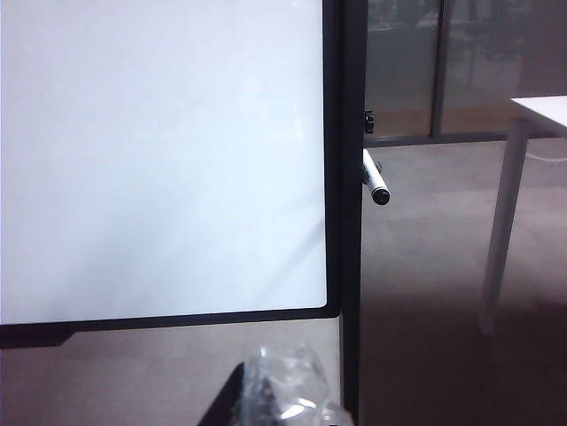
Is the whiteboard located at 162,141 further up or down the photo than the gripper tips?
The whiteboard located at 162,141 is further up in the photo.
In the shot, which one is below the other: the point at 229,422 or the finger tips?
In the shot, the point at 229,422 is below the finger tips.
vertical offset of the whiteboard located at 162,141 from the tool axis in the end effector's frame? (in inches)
The gripper should go 2.7 inches down.
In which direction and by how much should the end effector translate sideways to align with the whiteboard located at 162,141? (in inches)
Looks like 4.8 inches left.
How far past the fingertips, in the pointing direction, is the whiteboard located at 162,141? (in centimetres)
Estimated 31.2 centimetres.
